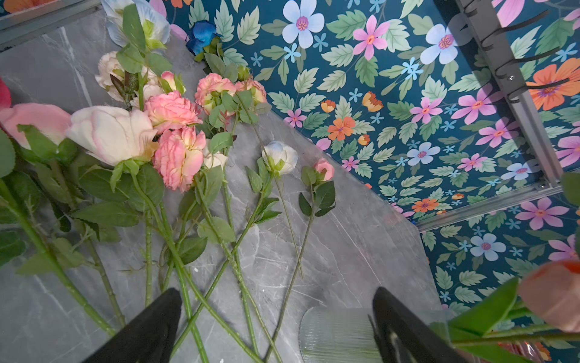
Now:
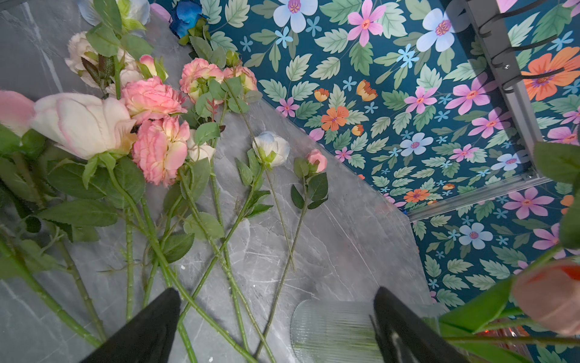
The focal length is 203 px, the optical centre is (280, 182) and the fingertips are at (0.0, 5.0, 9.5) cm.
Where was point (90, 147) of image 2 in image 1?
[117, 154]
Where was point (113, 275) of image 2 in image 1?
[132, 274]
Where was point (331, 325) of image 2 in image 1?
[338, 332]
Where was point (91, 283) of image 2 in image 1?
[113, 281]
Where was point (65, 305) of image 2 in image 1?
[90, 300]
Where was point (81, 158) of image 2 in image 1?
[108, 164]
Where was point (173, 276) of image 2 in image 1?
[188, 278]
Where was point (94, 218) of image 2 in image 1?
[119, 219]
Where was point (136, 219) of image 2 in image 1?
[155, 221]
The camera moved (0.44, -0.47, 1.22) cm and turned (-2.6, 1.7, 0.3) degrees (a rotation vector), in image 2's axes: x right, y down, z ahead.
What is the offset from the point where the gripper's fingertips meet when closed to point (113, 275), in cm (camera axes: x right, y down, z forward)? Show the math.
Match in image 1: (132, 274)
Lens distortion: small
Corrected for the turn = (132, 274) rotated by (2.6, -1.7, -0.3) degrees = (126, 266)
Parallax in x = 126 - 113 = 13 px
Pixels from centre = 126 - 280 = -154 px
Depth = (focal length × move right - pixels from centre × move ahead) / parallax = (203 × 0.44 - (-154) × 1.22) / 13 = (89.32 - (-187.88)) / 13 = 277.2 / 13 = 21.3 cm
Right of the camera ≈ -17.6 cm
Down from the camera ≈ 9.1 cm
From the fingertips = (right, down, depth) - fingertips = (-17.6, 9.1, 21.3) - (0.0, 5.0, 9.5) = (-17.6, 4.1, 11.8) cm
Would closing now pinch that exact spot? no
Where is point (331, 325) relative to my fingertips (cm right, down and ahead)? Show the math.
Match in image 1: (338, 332)
Lens distortion: small
Corrected for the turn = (338, 332) rotated by (2.6, -1.7, -0.3) degrees = (331, 317)
Parallax in y = 317 - 325 = -8 px, too small to triangulate
Estimated depth ≈ 27.5 cm
Right of the camera ≈ 6.9 cm
Down from the camera ≈ 18.2 cm
From the fingertips = (right, down, depth) - fingertips = (6.9, 18.2, 27.5) - (0.0, 5.0, 9.5) = (6.9, 13.2, 18.0) cm
Would closing now pinch that exact spot? no
